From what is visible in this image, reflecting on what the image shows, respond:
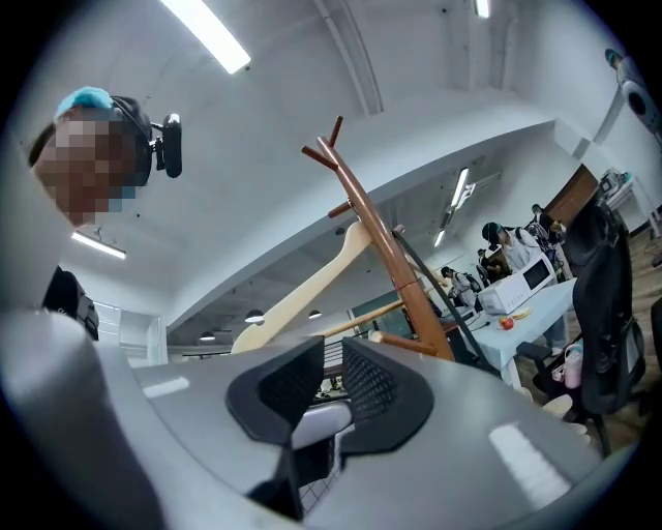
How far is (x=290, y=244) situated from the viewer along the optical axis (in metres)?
1.521

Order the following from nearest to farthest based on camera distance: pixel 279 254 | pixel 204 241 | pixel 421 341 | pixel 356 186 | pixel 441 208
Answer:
pixel 421 341 → pixel 356 186 → pixel 279 254 → pixel 204 241 → pixel 441 208

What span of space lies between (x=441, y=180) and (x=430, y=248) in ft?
10.799

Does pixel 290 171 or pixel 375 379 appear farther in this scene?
pixel 290 171

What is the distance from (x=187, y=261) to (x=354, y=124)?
3.533 metres

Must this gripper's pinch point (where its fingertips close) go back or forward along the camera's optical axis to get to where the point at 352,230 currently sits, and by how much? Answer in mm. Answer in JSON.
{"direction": "forward", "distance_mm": 144}

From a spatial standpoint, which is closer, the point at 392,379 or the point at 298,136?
the point at 392,379

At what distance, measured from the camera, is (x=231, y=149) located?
58.42 inches

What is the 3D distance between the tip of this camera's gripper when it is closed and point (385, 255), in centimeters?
15.2

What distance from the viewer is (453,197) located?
2817mm

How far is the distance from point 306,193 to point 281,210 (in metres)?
0.346

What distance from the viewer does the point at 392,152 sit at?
1.312 metres

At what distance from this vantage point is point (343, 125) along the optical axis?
1.734 meters

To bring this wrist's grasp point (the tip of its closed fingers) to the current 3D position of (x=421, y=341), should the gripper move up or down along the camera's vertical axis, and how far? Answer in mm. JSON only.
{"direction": "down", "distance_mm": 43}

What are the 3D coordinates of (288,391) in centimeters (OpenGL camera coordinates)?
(-2.6, -7.4, -7.2)

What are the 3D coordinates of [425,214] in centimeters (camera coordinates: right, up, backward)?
(265.7, 136.8, -405.5)

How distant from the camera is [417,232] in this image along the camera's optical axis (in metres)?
4.784

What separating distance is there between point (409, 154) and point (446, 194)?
3265 mm

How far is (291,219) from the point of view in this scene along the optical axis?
5.053 feet

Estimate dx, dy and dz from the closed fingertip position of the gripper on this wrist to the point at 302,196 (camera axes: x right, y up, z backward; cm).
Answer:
(-33.6, 77.5, -151.6)

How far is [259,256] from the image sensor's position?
153.3 cm

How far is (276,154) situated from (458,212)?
17.122 ft

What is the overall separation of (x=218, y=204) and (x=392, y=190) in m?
2.303

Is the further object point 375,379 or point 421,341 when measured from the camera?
point 421,341

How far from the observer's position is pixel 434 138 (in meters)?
1.163

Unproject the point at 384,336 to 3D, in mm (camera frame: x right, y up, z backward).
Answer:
(50, -74, -142)

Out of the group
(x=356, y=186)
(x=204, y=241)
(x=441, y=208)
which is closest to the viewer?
(x=356, y=186)
